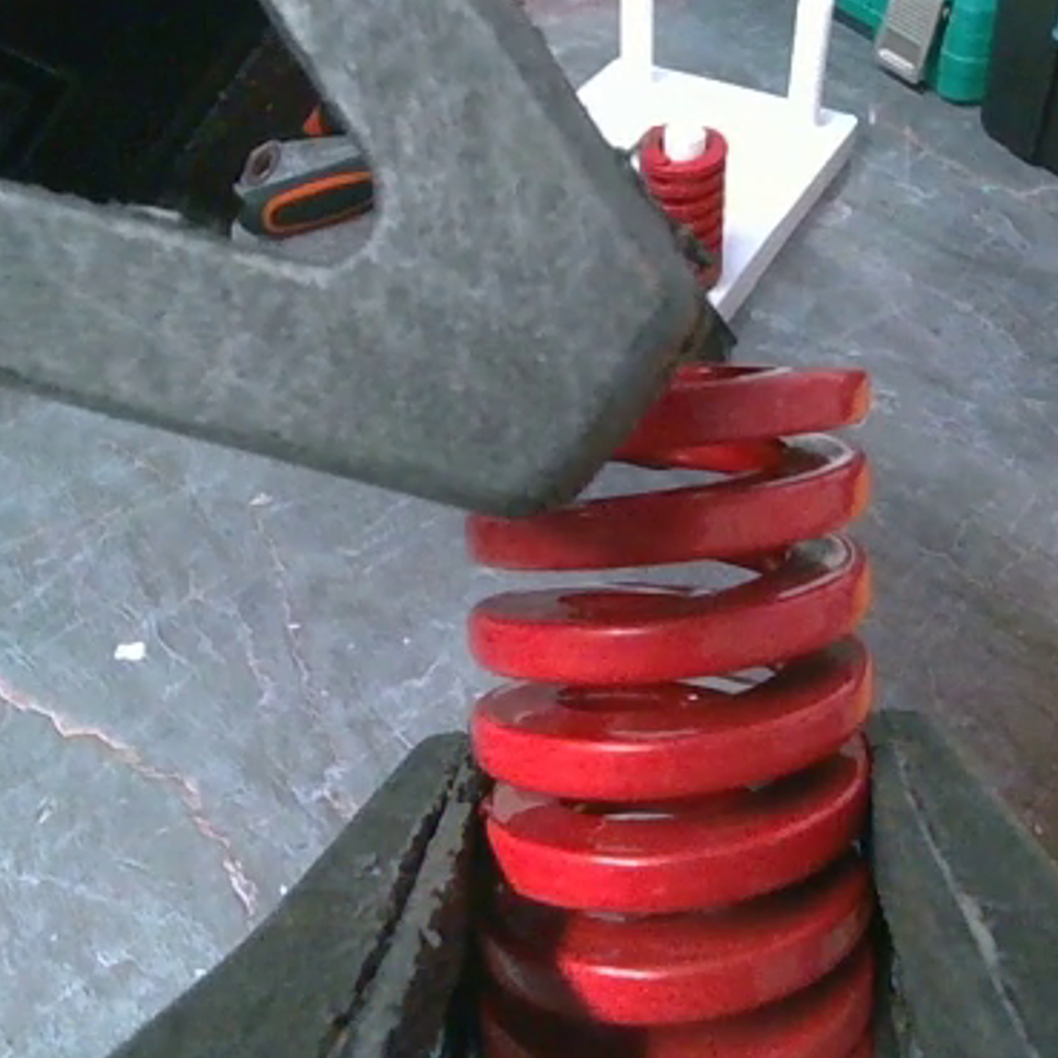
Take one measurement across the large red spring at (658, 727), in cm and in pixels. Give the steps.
Real size ≈ 2.9 cm
Opposite edges: (475, 730), (862, 725)
Size in pixels = √((862 − 475)² + (730 − 725)²) = 387 px
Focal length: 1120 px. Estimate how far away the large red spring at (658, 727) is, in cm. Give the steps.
Depth = focal length × real size ÷ size in pixels = 1120 × 2.9 ÷ 387 = 8.4 cm
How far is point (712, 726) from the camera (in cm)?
7.8
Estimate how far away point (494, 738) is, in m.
0.081
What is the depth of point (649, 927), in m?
0.077
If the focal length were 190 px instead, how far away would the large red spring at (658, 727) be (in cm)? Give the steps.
Depth = focal length × real size ÷ size in pixels = 190 × 2.9 ÷ 387 = 1.4 cm
